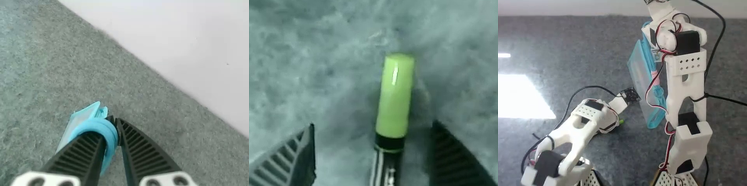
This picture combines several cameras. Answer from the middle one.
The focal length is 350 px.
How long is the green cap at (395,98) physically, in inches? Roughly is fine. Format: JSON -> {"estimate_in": 1}
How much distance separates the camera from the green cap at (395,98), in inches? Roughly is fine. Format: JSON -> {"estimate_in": 5}
